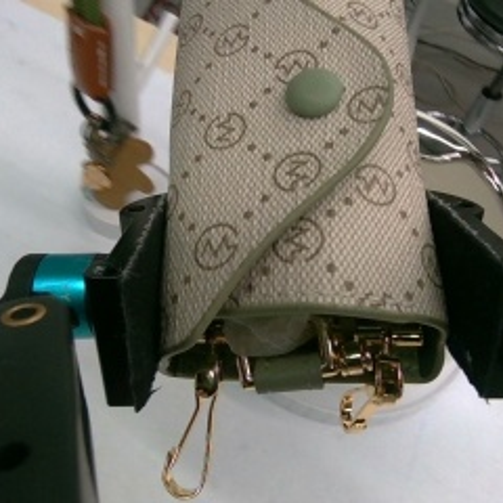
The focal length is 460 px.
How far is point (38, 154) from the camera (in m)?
0.309
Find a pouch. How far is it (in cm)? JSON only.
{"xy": [292, 158], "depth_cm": 9.2}
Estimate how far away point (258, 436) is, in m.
0.225
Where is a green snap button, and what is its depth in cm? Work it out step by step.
Pixel: (315, 95)
Edge pixels: (287, 84), (339, 101)
Size in pixels = √((339 − 287)² + (101 − 84)²) = 55 px
Actual size ≈ 1.1 cm
Depth = focal length × actual size / size in pixels = 460 × 1.1 / 55 = 9.2 cm
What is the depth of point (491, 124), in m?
1.618
